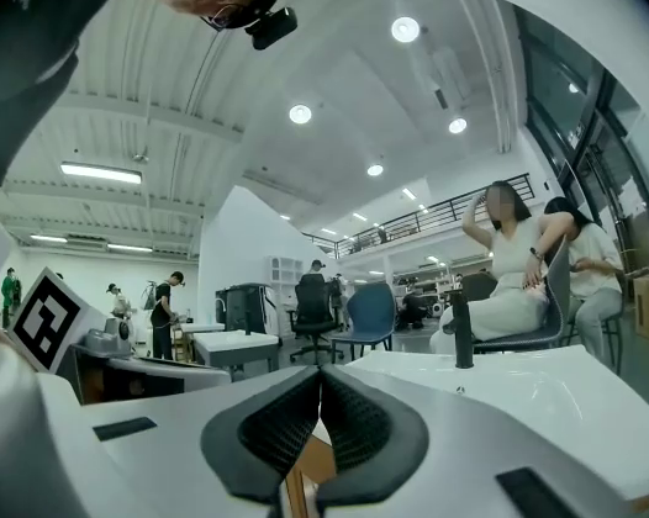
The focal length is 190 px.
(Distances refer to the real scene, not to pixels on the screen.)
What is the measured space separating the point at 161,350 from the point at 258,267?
2.32m

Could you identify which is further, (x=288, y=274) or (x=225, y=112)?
(x=288, y=274)

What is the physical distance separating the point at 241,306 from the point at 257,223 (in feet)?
7.31

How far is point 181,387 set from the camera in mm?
101

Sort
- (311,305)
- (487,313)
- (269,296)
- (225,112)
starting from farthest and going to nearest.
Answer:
(269,296), (311,305), (225,112), (487,313)

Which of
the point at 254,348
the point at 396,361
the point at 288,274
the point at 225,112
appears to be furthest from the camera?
the point at 288,274

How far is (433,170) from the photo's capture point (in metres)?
5.18

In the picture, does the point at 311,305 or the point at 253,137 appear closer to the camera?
the point at 253,137

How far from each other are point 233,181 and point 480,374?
2851 mm

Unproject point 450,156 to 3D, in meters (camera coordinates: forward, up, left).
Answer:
(4.553, 3.067, -3.672)

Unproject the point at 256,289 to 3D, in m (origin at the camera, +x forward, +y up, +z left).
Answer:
(2.542, -0.422, 0.973)

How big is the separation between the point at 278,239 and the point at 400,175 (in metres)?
4.44

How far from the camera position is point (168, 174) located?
212.3 centimetres

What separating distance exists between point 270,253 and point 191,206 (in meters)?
1.85

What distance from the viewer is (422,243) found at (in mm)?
5327

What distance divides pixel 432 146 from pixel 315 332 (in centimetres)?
606.0

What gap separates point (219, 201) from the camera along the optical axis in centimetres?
264.8

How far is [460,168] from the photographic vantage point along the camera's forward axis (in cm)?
459.3

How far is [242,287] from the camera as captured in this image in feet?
8.09

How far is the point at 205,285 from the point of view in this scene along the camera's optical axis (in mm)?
2627

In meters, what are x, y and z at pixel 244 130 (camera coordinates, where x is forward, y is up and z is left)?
(1.698, 1.374, 0.829)

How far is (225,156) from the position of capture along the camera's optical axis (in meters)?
2.07

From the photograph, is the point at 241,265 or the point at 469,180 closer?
the point at 241,265
